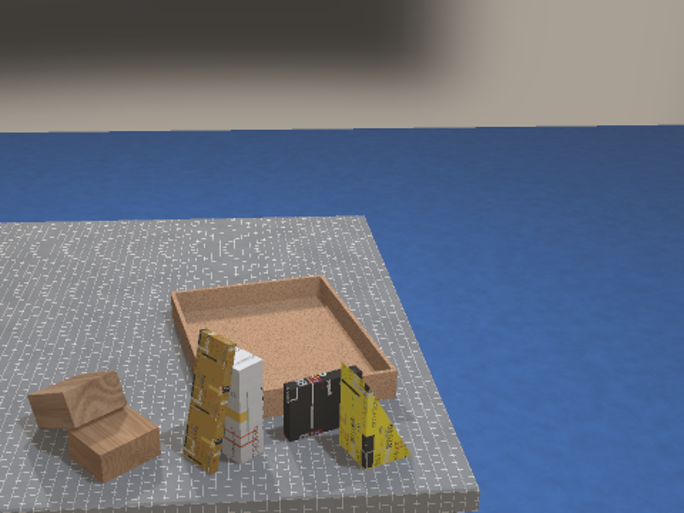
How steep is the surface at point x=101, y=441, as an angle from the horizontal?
~0°.

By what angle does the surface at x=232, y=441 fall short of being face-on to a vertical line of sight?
~90°.

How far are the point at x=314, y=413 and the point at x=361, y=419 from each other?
~0.075 m.

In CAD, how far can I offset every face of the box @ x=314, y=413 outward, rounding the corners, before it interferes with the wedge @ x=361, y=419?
~0.024 m.

